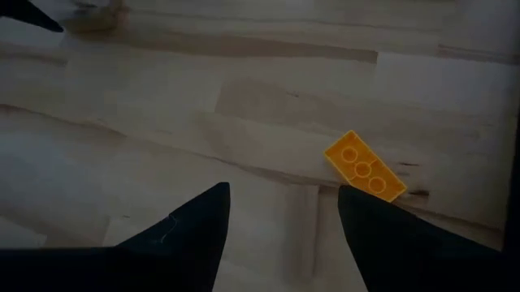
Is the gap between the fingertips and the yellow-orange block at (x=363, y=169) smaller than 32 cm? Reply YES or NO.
YES
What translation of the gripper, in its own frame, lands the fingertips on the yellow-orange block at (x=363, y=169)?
7.2 cm right; 3.7 cm down; 10.1 cm forward
